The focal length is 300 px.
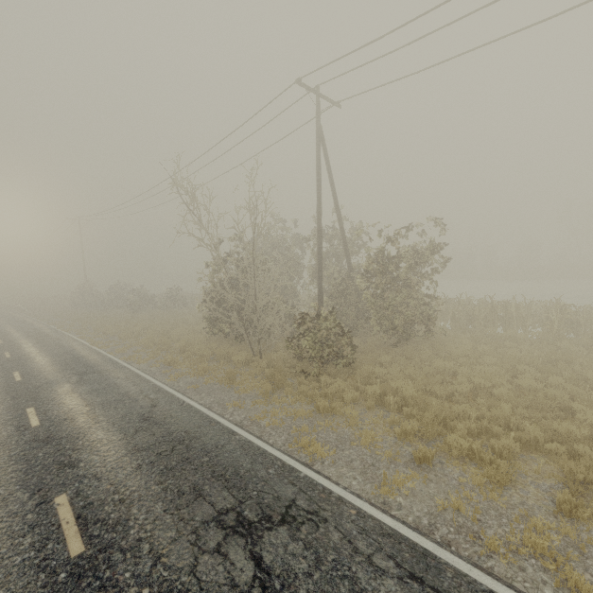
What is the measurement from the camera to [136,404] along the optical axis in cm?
972

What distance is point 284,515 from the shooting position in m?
5.04

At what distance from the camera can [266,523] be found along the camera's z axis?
16.1 feet

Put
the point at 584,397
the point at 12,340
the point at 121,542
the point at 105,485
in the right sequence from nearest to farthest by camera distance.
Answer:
the point at 121,542 < the point at 105,485 < the point at 584,397 < the point at 12,340

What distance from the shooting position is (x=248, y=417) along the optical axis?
8.82 metres

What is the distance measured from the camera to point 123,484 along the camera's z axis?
236 inches

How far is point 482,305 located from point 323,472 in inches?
600

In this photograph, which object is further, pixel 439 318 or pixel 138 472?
pixel 439 318

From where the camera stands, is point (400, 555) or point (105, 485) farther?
point (105, 485)

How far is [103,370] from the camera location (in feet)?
44.2

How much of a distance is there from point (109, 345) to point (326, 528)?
59.6ft

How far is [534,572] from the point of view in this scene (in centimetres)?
407

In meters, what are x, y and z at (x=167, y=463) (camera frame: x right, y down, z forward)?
(-2.80, 3.65, 6.58)

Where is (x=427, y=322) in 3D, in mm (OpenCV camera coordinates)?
(5700, 1158, 13092)

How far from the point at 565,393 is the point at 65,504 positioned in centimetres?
1183

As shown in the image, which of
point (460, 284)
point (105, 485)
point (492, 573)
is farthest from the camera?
point (460, 284)

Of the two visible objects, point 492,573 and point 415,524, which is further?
point 415,524

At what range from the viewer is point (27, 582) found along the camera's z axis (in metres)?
4.19

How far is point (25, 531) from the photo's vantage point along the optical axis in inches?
198

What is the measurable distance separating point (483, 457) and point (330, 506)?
340cm

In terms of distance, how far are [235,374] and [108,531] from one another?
642 cm

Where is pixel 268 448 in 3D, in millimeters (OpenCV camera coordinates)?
(-656, 3541, 7009)
